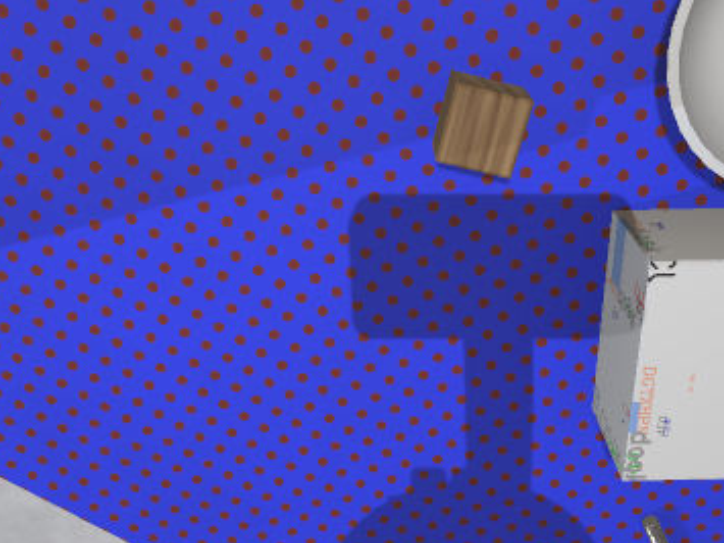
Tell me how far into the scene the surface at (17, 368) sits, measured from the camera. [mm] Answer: Its depth is about 301mm.
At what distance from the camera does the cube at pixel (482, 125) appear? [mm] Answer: 244mm from the camera.
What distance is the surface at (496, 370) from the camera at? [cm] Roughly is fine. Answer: 30cm.
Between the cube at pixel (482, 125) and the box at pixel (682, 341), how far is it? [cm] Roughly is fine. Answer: ~8cm
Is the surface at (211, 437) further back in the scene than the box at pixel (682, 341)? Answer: Yep
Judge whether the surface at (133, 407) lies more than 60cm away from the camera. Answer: Nope
